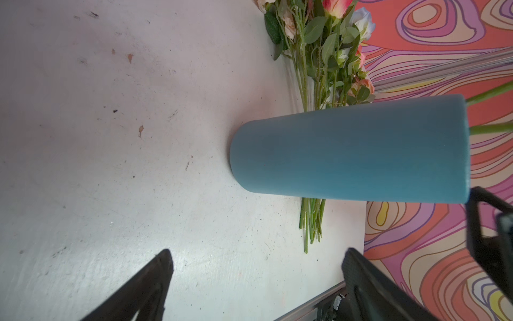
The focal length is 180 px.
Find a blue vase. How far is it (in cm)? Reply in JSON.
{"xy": [350, 150], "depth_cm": 13.9}
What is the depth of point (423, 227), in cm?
60.9
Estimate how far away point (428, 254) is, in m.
0.587
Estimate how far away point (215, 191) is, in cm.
23.0
